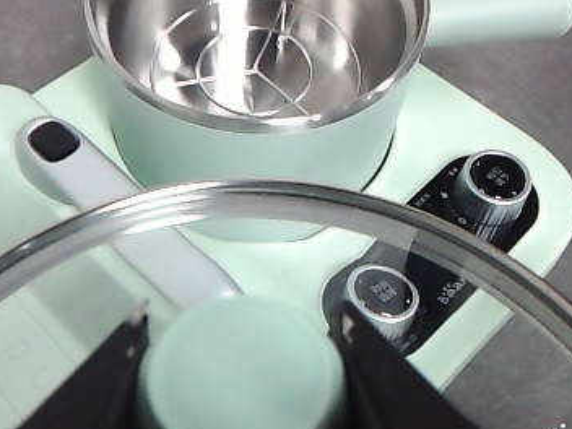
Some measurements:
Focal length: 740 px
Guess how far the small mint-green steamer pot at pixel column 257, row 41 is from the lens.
~39.7 centimeters
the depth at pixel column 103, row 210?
~17.2 centimeters
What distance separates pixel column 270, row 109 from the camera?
~38.0 centimeters
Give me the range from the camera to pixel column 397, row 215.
~18.0 centimeters
